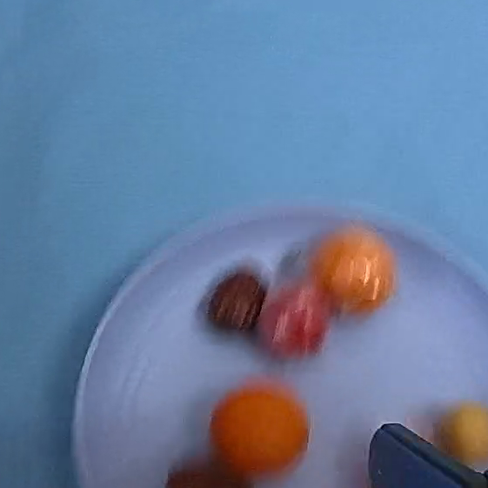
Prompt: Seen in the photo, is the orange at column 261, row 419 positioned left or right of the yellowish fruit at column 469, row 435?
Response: Left.

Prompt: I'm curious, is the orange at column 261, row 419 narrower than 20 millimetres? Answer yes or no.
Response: No.

